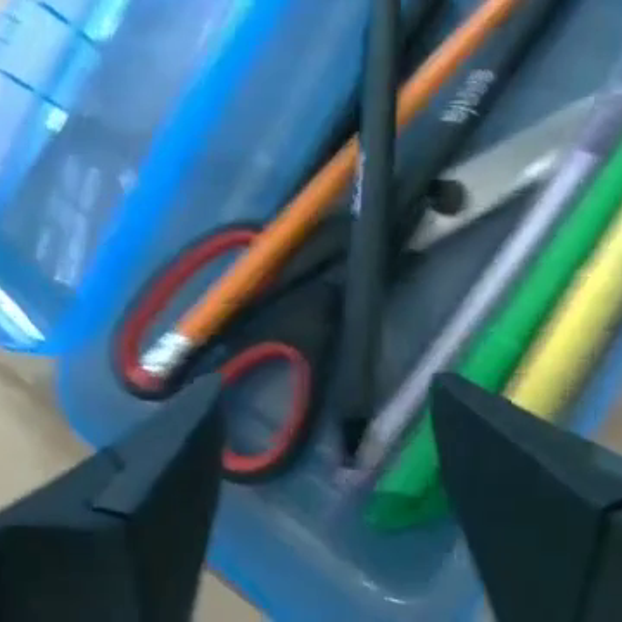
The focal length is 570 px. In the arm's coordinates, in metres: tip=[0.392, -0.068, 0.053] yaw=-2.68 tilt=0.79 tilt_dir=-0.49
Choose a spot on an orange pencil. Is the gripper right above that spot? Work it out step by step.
Orange pencil: pixel (277, 242)
Spot straight below the gripper: (421, 419)
Error right in the image ≈ -0.033 m
Error up in the image ≈ 0.050 m
Image right, in the arm's axes = (cos(yaw), sin(yaw)) = (cos(-2.68), sin(-2.68)) = (-0.895, -0.445)
Image up, in the arm's axes = (-sin(yaw), cos(yaw)) = (0.445, -0.895)
Move = error right × image right + error up × image up = -0.033 × (-0.895, -0.445) + 0.050 × (0.445, -0.895) = (0.052, -0.030) m
Target = tip + move = (0.392, -0.068) + (0.052, -0.030) = (0.444, -0.098) m
Distance to move = √(0.052² + (-0.030)²) = 0.060 m
Lined up (within 0.02 m)? 0.060 ≥ 0.02, so no
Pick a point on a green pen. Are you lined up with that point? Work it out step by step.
Green pen: pixel (406, 500)
Spot straight below the gripper: (421, 419)
Error right in the image ≈ -0.004 m
Error up in the image ≈ -0.021 m
Image right, in the arm's axes = (cos(yaw), sin(yaw)) = (cos(-2.68), sin(-2.68)) = (-0.895, -0.445)
Image up, in the arm's axes = (-sin(yaw), cos(yaw)) = (0.445, -0.895)
Move = error right × image right + error up × image up = -0.004 × (-0.895, -0.445) + (-0.021) × (0.445, -0.895) = (-0.006, 0.021) m
Target = tip + move = (0.392, -0.068) + (-0.006, 0.021) = (0.386, -0.047) m
Distance to move = √((-0.006)² + 0.021²) = 0.022 m
Lined up (within 0.02 m)? 0.022 ≥ 0.02, so no
